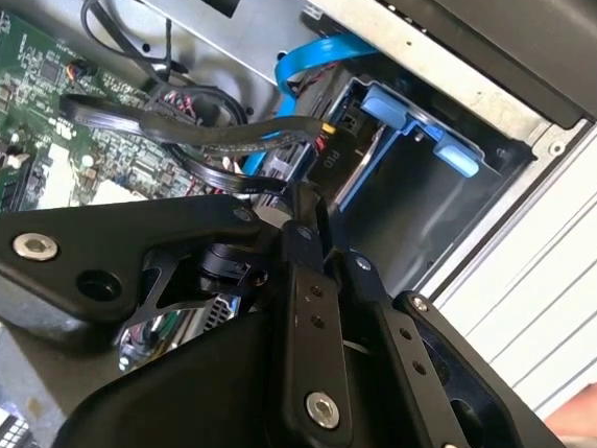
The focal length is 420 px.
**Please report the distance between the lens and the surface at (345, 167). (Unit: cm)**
16.2 centimeters

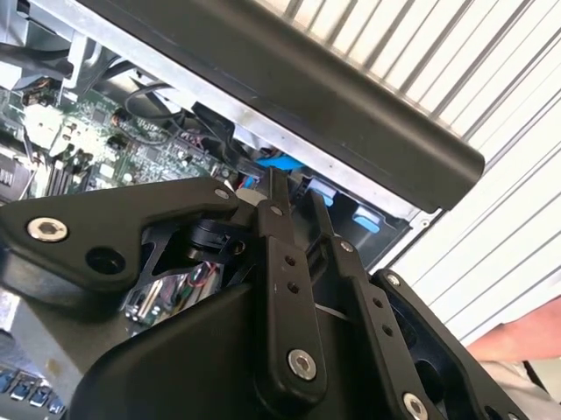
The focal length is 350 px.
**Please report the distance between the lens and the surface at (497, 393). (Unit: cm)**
8.6 centimeters

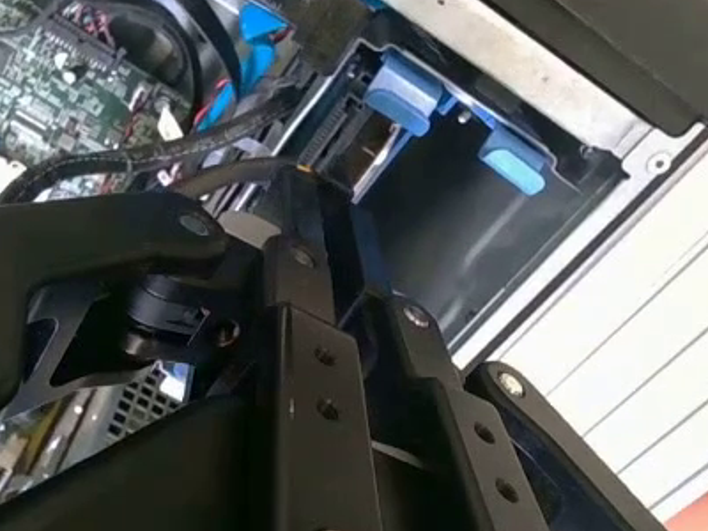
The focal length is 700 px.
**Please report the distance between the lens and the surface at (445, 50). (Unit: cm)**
16.2 centimeters

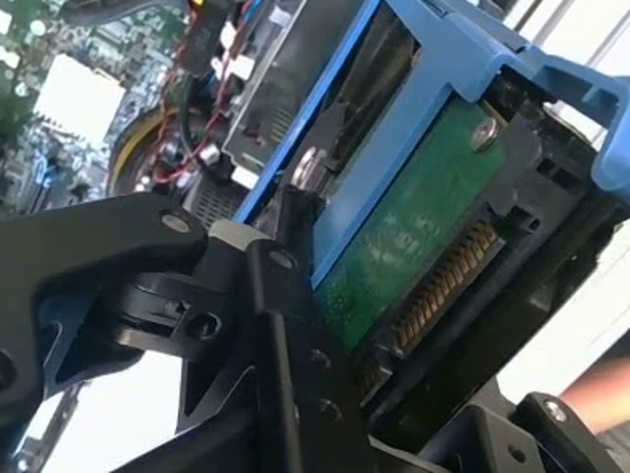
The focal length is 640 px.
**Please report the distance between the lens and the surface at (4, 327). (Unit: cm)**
7.2 centimeters

